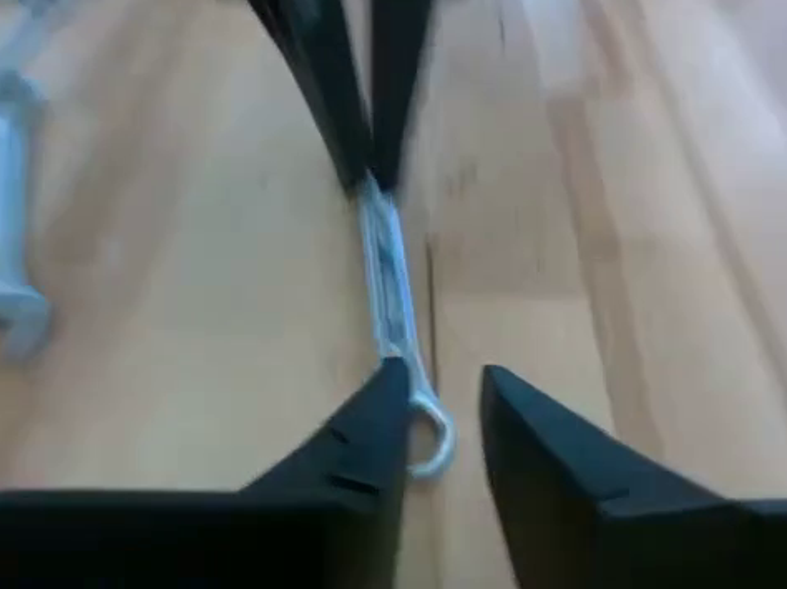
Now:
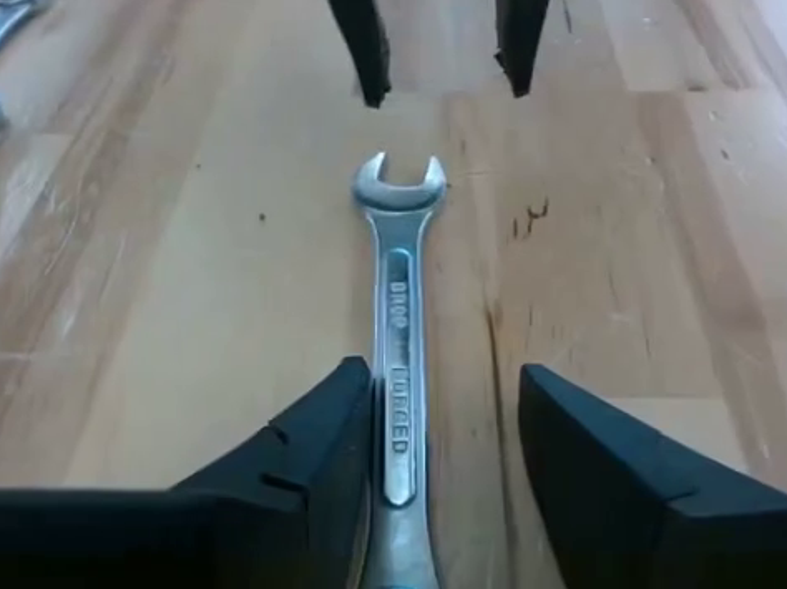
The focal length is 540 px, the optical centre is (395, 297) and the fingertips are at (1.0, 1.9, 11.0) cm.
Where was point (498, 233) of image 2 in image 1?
[437, 191]
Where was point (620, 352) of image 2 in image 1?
[518, 269]
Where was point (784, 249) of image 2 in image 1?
[638, 202]
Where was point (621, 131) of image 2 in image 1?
[536, 123]
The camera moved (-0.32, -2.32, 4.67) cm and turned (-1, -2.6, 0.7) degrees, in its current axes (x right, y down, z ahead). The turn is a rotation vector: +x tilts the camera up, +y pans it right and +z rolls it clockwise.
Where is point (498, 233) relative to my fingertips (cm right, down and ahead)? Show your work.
Same point in image 1: (437, 191)
Lens distortion: small
With the camera's turn undone = (437, 191) rotated by (1, 2.6, -0.7) degrees = (461, 180)
Disparity in y = 180 - 233 = -53 px
Pixels from centre = 180 - 297 = -117 px
Depth = (focal length * move down - pixels from centre * move ahead) / disparity = (540 * (-2.32) - (-117) * 4.67) / (-53) = (-1252.8 - (-546.39)) / (-53) = -706.41 / (-53) = 13.3 cm
Right of the camera = (x - centre x) * depth / focal length = (498 - 395) * 13.3 / 540 = 2.5 cm
Down from the camera = (y - centre y) * depth / focal length = (233 - 297) * 13.3 / 540 = -1.6 cm
Offset = (right, down, depth) - fingertips = (2.5, -1.6, 13.3) - (1.0, 1.9, 11.0) = (1.5, -3.5, 2.3) cm
Would closing now pinch that exact spot? no
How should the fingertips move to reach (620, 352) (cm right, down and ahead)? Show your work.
Same point in image 1: (518, 269)
Lens distortion: small
With the camera's turn undone = (518, 269) rotated by (1, 2.6, -0.7) degrees = (544, 257)
Disparity in y = 257 - 352 = -95 px
Pixels from centre = 257 - 297 = -40 px
Depth = (focal length * move down - pixels from centre * move ahead) / disparity = (540 * (-2.32) - (-40) * 4.67) / (-95) = (-1252.8 - (-186.8)) / (-95) = -1066 / (-95) = 11.2 cm
Right of the camera = (x - centre x) * depth / focal length = (620 - 395) * 11.2 / 540 = 4.7 cm
Down from the camera = (y - centre y) * depth / focal length = (352 - 297) * 11.2 / 540 = 1.1 cm
Offset = (right, down, depth) - fingertips = (4.7, 1.1, 11.2) - (1.0, 1.9, 11.0) = (3.7, -0.8, 0.2) cm
Would closing now pinch that exact spot? maybe
